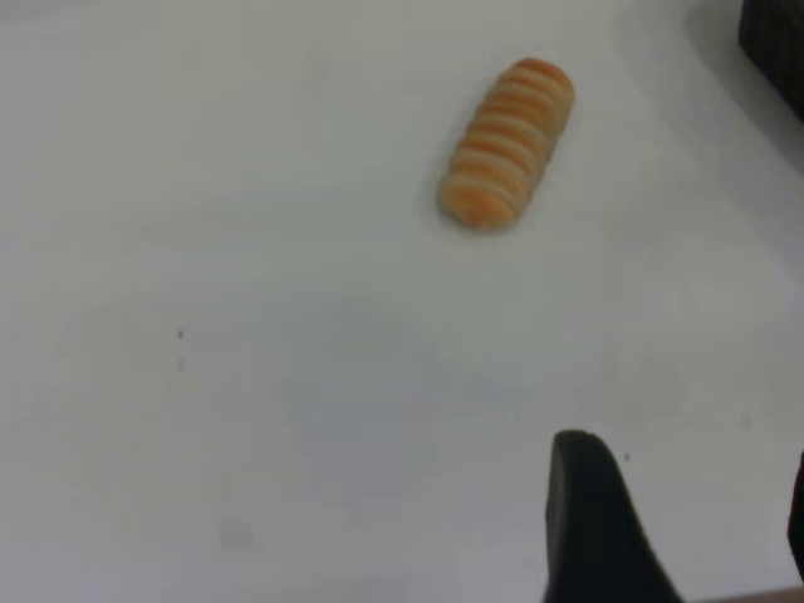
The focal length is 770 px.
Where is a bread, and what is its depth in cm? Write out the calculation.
Pixel: (504, 151)
Edges: (469, 126), (546, 163)
Size in the image = √((546 − 469)² + (163 − 126)²) = 85 px
Physical size ≈ 6.1 cm
Distance = focal length × physical size ÷ size in the image = 770 × 6.1 ÷ 85 = 55.3 cm
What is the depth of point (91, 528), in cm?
45.2
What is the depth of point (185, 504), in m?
0.459
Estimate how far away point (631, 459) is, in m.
0.482
